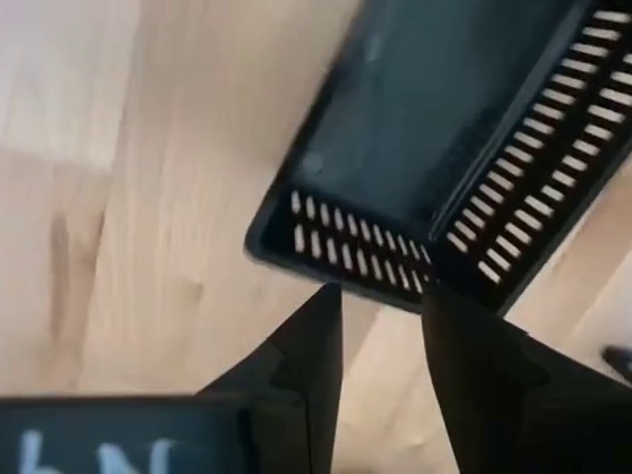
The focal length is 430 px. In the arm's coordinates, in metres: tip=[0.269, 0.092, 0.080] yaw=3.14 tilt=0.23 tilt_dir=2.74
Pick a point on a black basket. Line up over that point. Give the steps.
Black basket: at (493, 99)
Going straight down, the gripper lands at: (321, 193)
Offset right in the image ≈ 0.078 m
Offset up in the image ≈ 0.038 m
Image right, in the arm's axes = (cos(yaw), sin(yaw)) = (cos(3.14), sin(3.14)) = (-1.000, 0.002)
Image up, in the arm's axes = (-sin(yaw), cos(yaw)) = (-0.002, -1.000)
Move = offset right × image right + offset up × image up = 0.078 × (-1.000, 0.002) + 0.038 × (-0.002, -1.000) = (-0.078, -0.038) m
New position = tip + move = (0.269, 0.092) + (-0.078, -0.038) = (0.191, 0.054) m
Length of the move = √((-0.078)² + (-0.038)²) = 0.087 m
Lined up already (within 0.02 m)? 0.087 ≥ 0.02, so no
